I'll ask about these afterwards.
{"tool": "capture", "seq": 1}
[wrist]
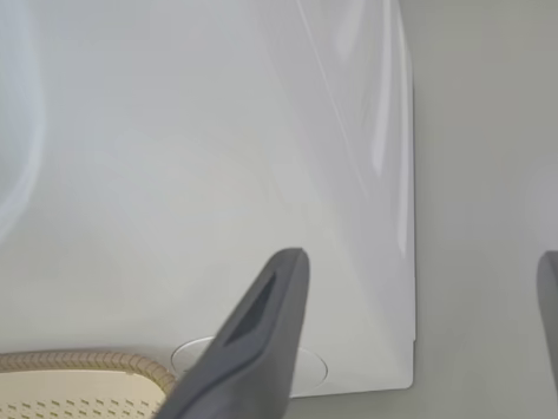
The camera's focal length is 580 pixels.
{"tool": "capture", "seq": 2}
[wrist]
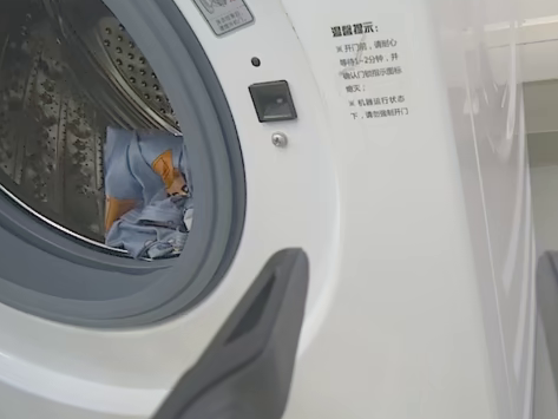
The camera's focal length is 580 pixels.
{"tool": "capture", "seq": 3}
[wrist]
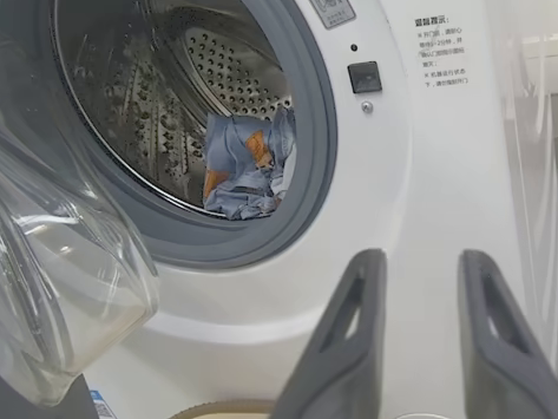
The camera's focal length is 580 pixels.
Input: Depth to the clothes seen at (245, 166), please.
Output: ~64.0cm
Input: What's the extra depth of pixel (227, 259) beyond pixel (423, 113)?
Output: ~17.7cm
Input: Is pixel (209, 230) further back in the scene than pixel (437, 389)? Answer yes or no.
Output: Yes
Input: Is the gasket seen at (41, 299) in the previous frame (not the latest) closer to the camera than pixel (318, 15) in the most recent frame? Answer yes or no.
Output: No
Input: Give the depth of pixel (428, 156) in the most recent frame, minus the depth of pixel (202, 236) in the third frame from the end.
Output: 8.6cm
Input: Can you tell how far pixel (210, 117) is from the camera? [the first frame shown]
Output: ~25.5cm
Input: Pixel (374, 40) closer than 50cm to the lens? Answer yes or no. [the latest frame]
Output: Yes
